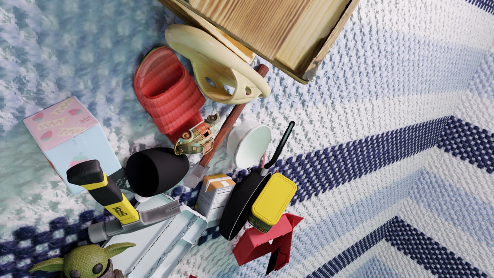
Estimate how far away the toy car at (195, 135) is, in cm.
65.9
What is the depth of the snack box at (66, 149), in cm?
51.1
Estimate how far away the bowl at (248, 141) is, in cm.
81.4
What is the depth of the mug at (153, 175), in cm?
67.1
